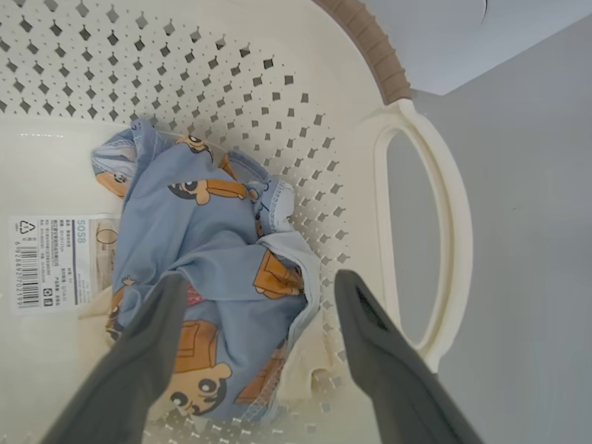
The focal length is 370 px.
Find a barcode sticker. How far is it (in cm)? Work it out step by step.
Location: (50, 259)
Endpoints: (62, 216), (62, 310)
Span in pixels = 310 - 216 = 94 px
Actual span ≈ 5.5 cm
Distance = focal length · actual span / span in pixels = 370 · 5.5 / 94 = 21.6 cm
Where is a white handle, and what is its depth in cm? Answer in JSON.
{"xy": [447, 219], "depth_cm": 13.8}
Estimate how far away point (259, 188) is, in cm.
20.2
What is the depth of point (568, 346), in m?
0.384
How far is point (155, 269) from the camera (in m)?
0.189
